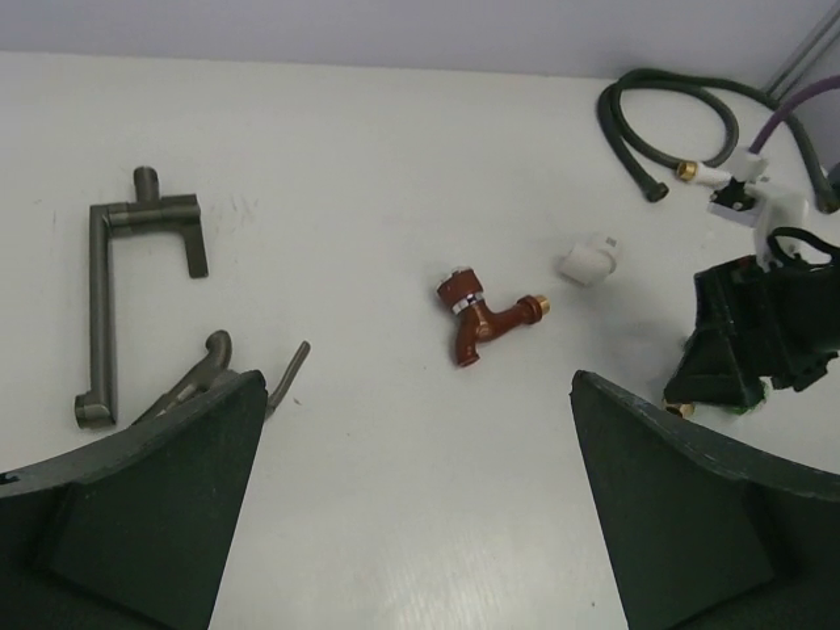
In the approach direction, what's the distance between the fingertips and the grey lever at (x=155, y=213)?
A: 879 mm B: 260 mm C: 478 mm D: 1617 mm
B
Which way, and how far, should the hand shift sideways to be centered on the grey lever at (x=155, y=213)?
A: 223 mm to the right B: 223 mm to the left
B
